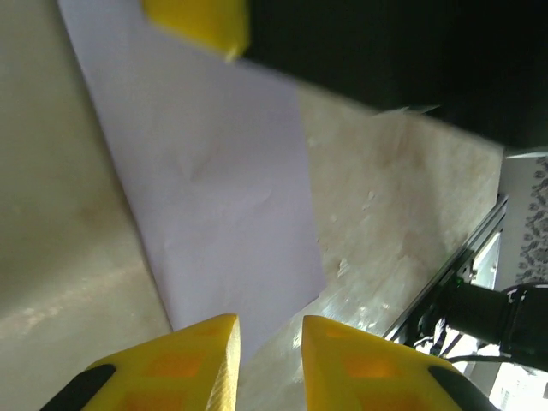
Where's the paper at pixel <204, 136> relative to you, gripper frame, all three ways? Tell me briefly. 2.8 cm left, 3.8 cm up and 6.9 cm forward in the hand's frame.
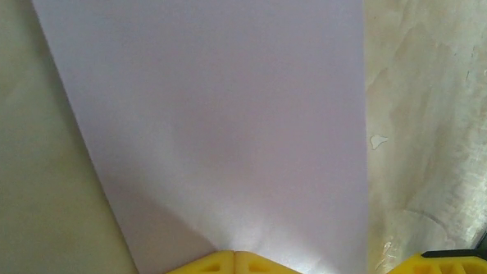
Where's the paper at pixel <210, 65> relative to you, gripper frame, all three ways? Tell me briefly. 0.6 cm left, 5.7 cm up and 0.6 cm forward in the hand's frame.
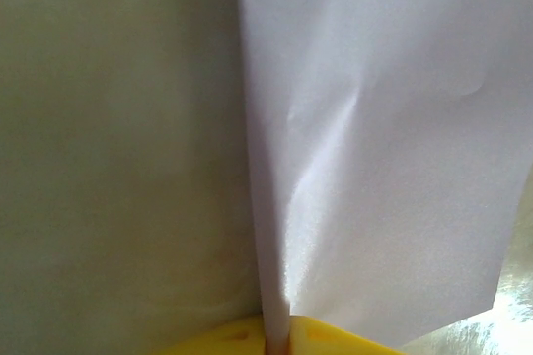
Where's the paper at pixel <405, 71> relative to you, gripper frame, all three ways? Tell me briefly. 2.6 cm right, 5.9 cm up and 1.5 cm forward in the hand's frame.
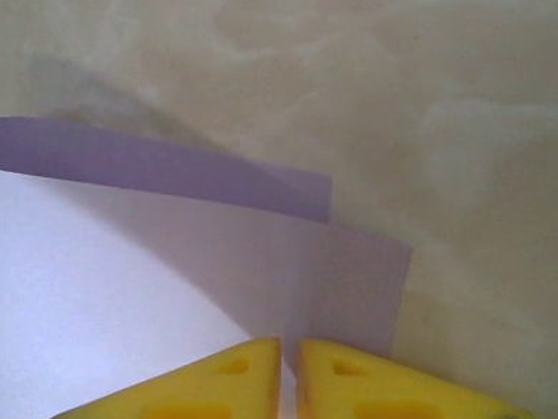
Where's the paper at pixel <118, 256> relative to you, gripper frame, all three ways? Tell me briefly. 3.5 cm left, 0.9 cm up and 1.9 cm forward in the hand's frame.
